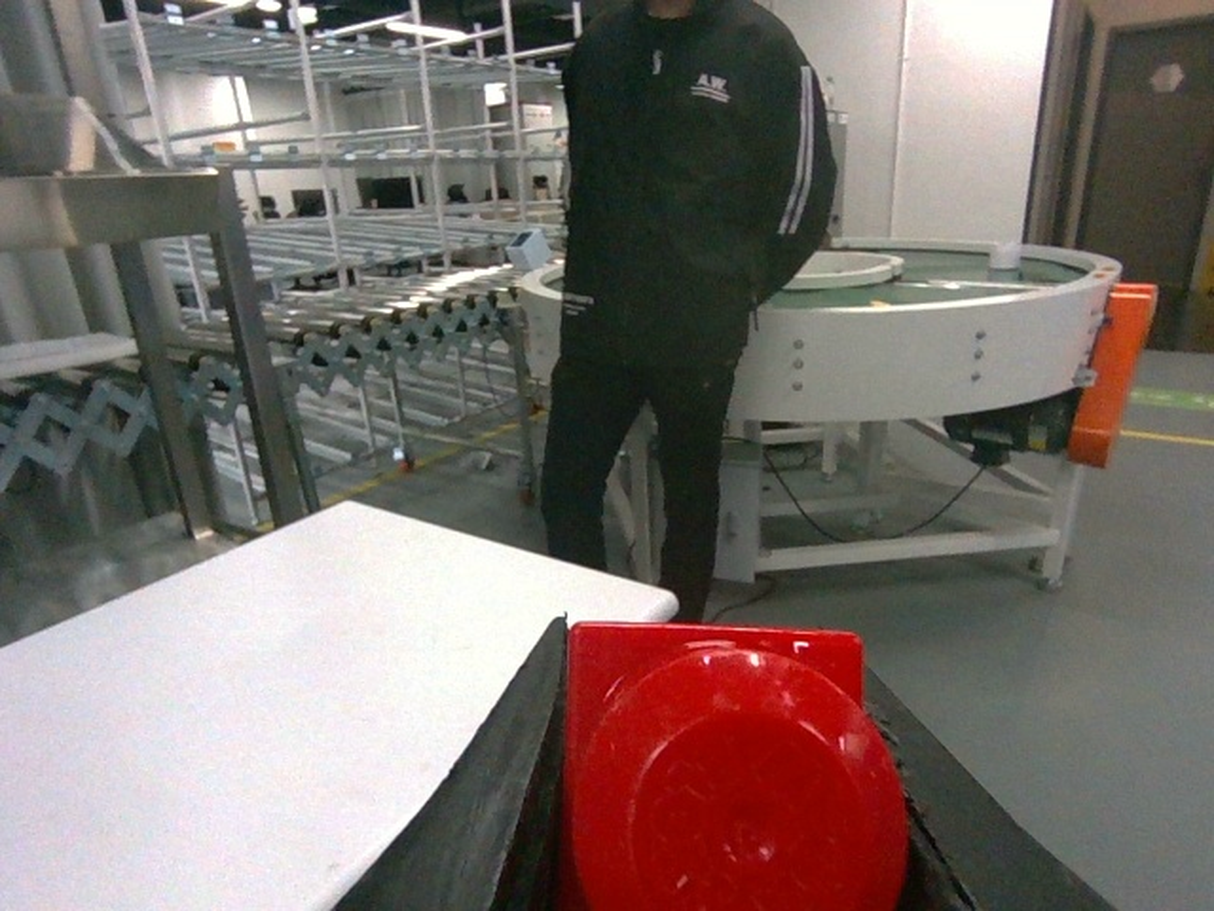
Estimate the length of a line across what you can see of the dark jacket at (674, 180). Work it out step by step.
True size ≈ 50.0 cm
Edges: (571, 180), (832, 182)
Size in pixels = √((832 − 571)² + (182 − 180)²) = 261 px
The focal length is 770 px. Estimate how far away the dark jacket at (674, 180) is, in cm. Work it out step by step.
Depth = focal length × true size / size in pixels = 770 × 50.0 / 261 = 147.5 cm
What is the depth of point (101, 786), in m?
0.520
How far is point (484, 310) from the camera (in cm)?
249.4
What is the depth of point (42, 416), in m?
1.520
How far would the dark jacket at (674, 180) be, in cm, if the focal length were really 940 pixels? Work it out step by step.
Depth = focal length × true size / size in pixels = 940 × 50.0 / 261 = 180.1 cm
